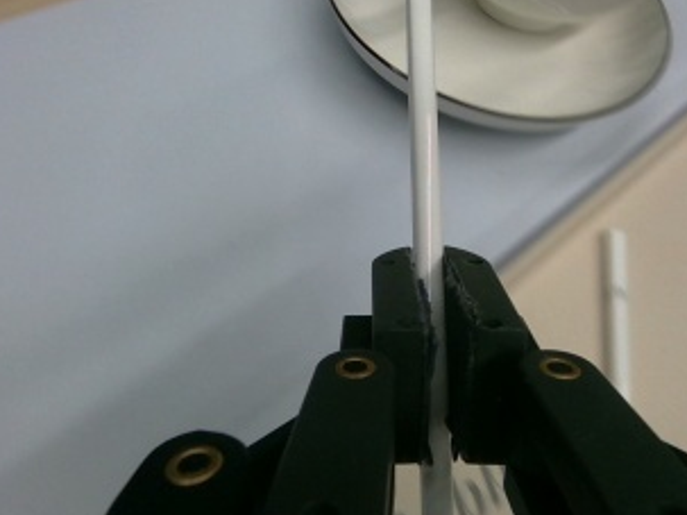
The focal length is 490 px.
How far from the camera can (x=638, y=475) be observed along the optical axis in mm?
48

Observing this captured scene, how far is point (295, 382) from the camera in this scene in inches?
7.18

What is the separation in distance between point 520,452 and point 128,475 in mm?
143

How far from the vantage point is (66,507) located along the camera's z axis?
0.162m

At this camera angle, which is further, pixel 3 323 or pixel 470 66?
pixel 470 66

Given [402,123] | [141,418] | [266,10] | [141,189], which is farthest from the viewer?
[266,10]

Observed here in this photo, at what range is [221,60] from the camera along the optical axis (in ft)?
0.820

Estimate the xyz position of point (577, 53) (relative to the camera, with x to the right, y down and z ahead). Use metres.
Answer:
(0.128, -0.112, 0.260)

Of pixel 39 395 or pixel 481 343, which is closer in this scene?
pixel 481 343

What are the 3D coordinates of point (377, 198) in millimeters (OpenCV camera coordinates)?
(16, -26, 220)

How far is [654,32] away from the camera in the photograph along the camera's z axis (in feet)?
0.797

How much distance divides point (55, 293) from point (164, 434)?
0.226ft

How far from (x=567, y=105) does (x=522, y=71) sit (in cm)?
3.2

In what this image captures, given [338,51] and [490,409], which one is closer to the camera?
[490,409]

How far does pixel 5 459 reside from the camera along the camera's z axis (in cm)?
16.7

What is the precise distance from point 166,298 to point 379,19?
180 millimetres

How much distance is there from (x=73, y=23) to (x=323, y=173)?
15.0cm

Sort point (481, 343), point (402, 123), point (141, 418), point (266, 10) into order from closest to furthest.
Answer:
point (481, 343) → point (141, 418) → point (402, 123) → point (266, 10)

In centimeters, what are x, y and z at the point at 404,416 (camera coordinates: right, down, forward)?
(1.0, 2.4, 7.5)

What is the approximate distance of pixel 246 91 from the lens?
242 mm

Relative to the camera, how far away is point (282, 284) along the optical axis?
19.9 cm

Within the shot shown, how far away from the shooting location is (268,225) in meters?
0.211

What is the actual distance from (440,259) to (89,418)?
14.3 cm
